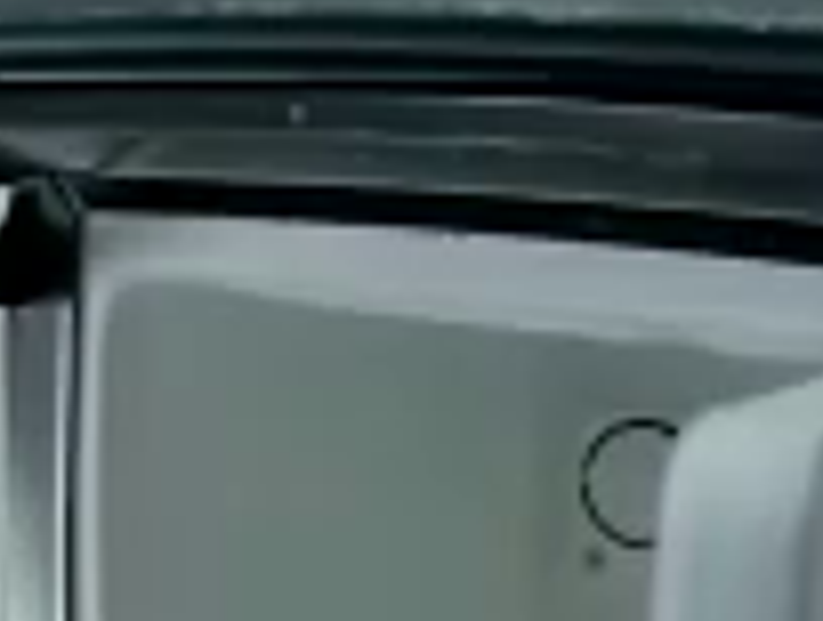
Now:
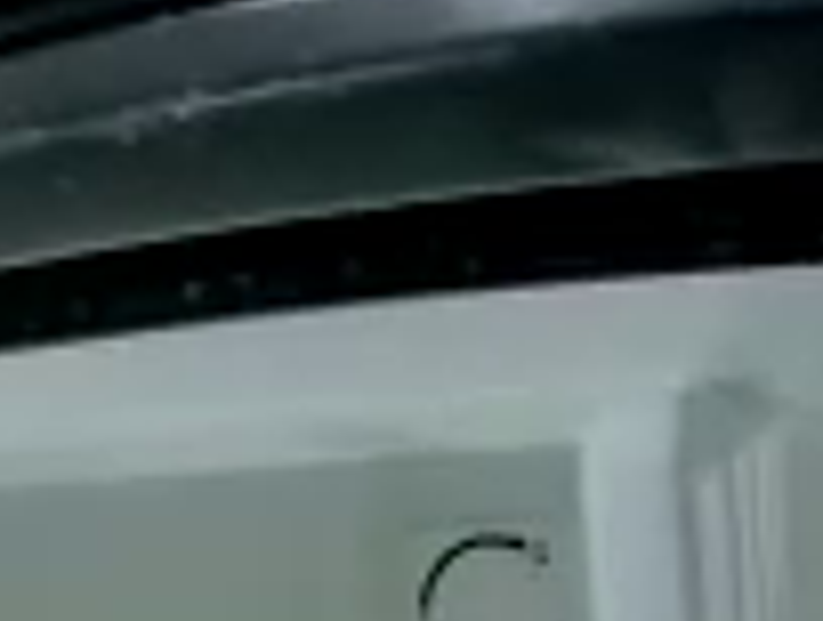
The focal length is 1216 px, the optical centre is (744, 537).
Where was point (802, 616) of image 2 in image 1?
out of view
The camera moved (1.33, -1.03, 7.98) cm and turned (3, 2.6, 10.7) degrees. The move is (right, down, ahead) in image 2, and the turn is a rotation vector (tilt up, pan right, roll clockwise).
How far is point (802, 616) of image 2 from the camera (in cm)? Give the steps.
Same point in image 1: out of view, so can't triangulate
Depth ≈ 33.3 cm
